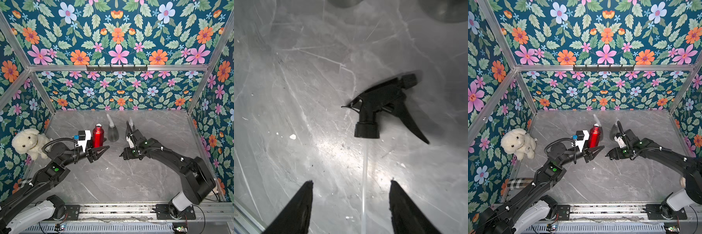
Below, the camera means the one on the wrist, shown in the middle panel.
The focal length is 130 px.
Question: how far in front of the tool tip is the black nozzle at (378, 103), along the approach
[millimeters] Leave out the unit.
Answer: 82

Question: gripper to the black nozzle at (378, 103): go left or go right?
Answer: right

